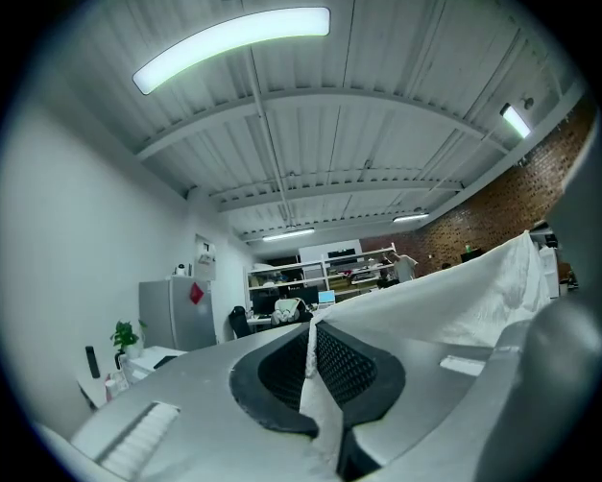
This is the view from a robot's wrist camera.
Q1. Give me the depth of the spot at pixel (258,147). [meters]
A1. 1.50 meters

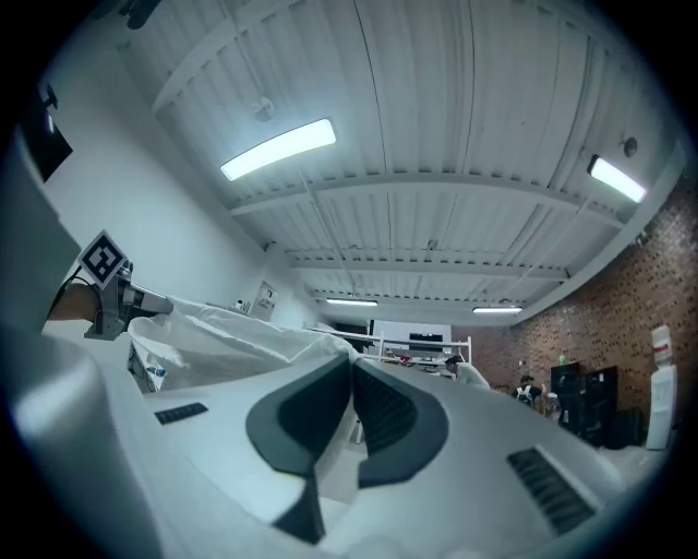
Q2. Give me the depth of the spot at pixel (384,324). [meters]
A2. 5.33 meters

